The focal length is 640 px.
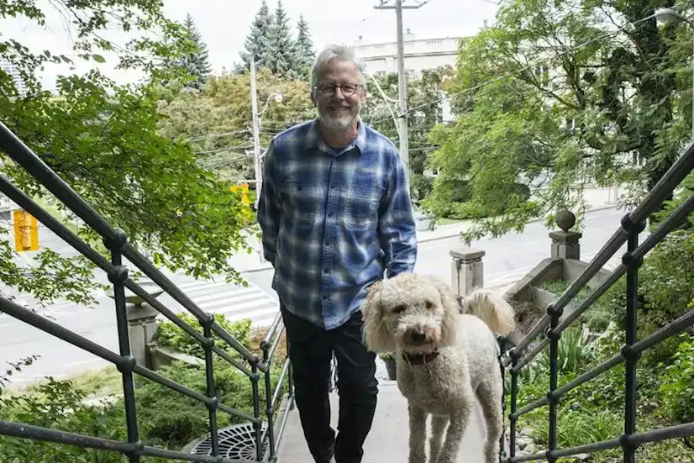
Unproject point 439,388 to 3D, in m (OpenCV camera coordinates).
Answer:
(0.39, 0.66, 2.74)

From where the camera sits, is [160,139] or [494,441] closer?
[494,441]

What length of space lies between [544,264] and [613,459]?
712cm

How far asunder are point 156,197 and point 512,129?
342 inches

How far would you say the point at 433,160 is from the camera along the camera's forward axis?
44.5ft

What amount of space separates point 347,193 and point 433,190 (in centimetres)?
1224

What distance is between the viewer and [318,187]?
2.49 metres

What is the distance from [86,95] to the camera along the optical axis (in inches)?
186

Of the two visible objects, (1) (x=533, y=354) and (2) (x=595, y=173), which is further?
(2) (x=595, y=173)

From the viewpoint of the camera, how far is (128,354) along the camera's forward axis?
208 cm

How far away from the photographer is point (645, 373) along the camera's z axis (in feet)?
19.7

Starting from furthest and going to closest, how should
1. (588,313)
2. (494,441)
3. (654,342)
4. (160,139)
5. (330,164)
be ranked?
(588,313) > (160,139) > (494,441) > (330,164) > (654,342)

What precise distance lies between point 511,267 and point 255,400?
17088 millimetres

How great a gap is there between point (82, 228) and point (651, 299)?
5.50 meters

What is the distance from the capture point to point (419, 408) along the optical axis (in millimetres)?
2843

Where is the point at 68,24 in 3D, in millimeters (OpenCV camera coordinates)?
(-2286, -1700, 5236)

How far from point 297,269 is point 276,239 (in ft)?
1.06

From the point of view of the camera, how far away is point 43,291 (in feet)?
17.3

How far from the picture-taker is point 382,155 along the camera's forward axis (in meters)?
2.53

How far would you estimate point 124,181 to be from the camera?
465cm

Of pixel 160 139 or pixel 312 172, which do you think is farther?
pixel 160 139

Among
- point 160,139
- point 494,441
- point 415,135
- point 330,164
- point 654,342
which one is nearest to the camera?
point 654,342

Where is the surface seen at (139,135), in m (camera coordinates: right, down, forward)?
(-1.49, -0.69, 4.63)
